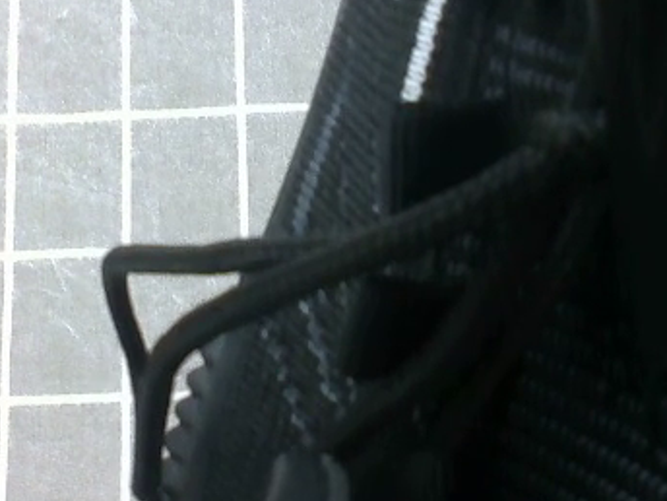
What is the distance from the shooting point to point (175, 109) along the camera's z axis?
15.44 inches

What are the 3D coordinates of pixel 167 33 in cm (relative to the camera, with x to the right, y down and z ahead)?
(-5.6, -7.3, 40.0)

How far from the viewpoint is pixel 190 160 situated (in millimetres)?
387

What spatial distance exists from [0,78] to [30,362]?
99 mm

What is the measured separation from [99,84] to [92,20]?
0.078 feet

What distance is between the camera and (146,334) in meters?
0.372

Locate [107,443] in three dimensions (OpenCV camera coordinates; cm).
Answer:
(-7.1, 6.0, 36.2)

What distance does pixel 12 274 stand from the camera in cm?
37.7

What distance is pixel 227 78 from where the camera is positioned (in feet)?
1.297

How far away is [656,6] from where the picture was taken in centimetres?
8.6

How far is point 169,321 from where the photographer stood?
37.3 cm

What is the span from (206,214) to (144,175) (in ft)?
0.082

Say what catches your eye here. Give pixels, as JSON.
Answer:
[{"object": "shoe", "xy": [512, 395]}]

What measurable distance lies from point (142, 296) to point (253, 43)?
94 millimetres

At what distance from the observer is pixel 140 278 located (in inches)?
14.85
